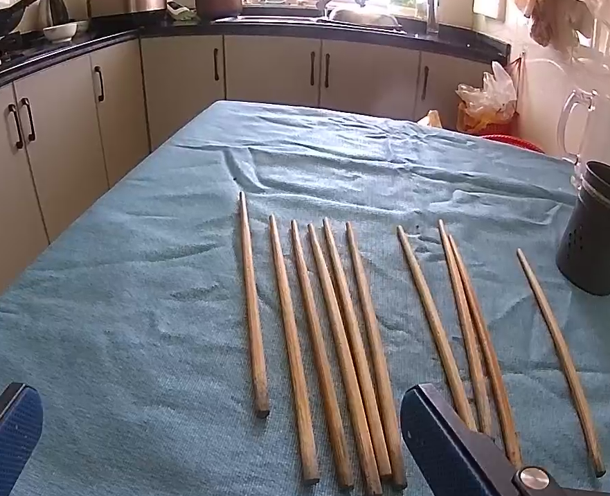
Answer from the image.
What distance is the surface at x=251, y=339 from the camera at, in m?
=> Approx. 0.252m.
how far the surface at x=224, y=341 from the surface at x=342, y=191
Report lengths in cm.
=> Approx. 23.5cm.
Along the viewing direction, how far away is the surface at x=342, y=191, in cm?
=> Approx. 43.7cm.
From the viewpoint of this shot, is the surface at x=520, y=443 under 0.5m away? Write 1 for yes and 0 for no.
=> 1
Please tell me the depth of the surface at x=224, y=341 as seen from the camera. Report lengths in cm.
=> Approx. 25.1cm.
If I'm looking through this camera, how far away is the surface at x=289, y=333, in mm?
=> Approx. 260mm.
